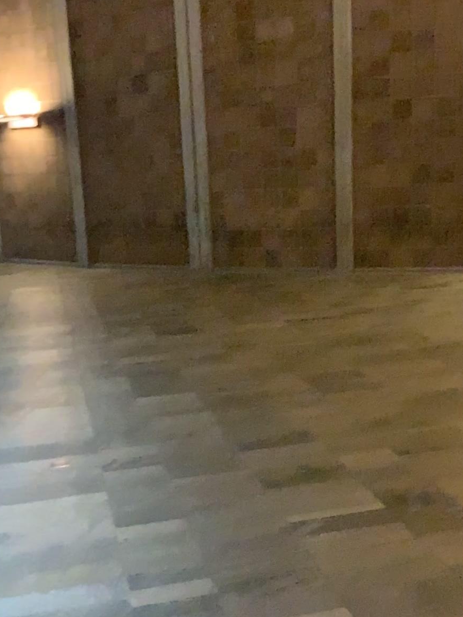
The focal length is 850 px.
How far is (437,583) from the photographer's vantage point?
2927mm

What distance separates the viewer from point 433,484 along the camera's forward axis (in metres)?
3.78

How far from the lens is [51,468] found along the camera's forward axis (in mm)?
4177

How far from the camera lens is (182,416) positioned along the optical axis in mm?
4819

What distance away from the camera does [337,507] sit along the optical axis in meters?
3.59

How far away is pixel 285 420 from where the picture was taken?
15.4 feet

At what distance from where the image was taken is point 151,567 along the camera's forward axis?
10.3 ft

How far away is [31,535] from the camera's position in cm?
347

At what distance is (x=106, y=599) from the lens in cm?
294
